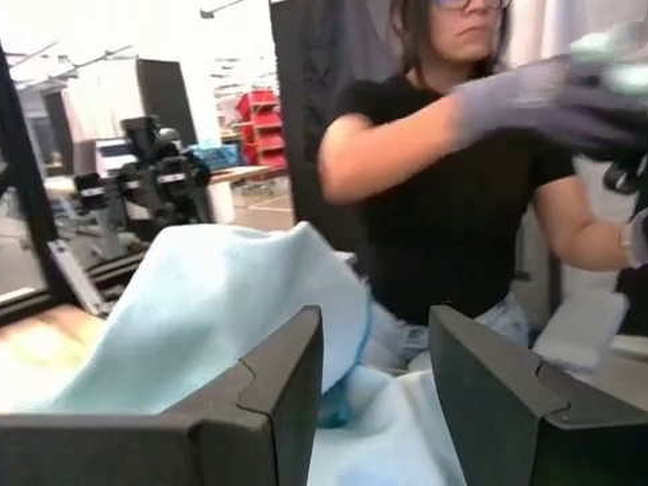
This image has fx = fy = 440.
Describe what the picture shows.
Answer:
Two dark gripper jaws are in front of a light blue cloth, while a person in a black shirt and gray gloves sits behind it with robotic-looking equipment in the background.
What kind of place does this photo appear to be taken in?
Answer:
It appears to be a bright indoor workspace or lab with equipment in the background.
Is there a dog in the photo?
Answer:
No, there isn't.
Estimate how far from the lens the spot at pixel [286, 238] is. I need it in centimeters. Answer in JSON.
Answer:
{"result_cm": 19.6}
